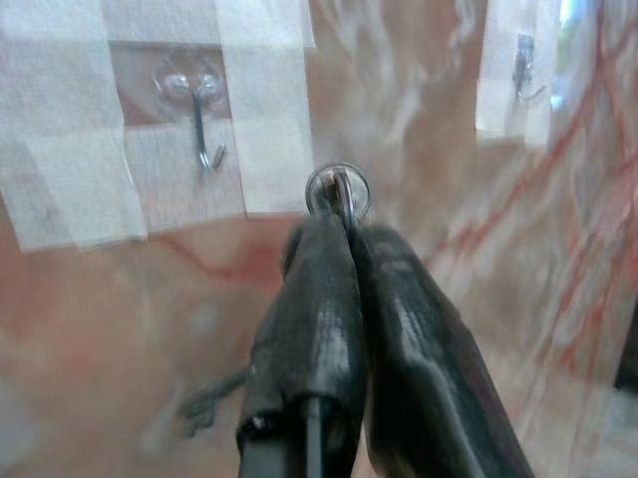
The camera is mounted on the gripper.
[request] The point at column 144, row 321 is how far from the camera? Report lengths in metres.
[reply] 0.131 m, roughly.
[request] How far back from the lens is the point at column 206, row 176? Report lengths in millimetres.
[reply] 133 mm from the camera.
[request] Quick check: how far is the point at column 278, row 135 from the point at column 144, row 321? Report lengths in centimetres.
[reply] My estimate is 7.9 cm.
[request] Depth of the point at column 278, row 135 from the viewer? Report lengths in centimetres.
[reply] Around 14.7 cm.
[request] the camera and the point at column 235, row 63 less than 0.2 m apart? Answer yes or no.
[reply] yes
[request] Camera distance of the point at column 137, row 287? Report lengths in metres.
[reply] Around 0.127 m.
